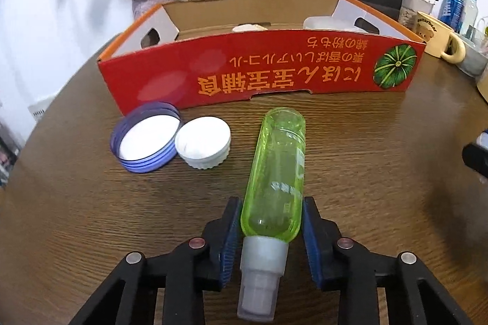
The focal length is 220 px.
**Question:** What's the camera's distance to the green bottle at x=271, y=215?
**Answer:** approx. 98 millimeters

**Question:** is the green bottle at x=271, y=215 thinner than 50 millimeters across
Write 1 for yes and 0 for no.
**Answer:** 1

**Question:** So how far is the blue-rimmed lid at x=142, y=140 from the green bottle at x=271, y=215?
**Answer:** approx. 131 millimeters

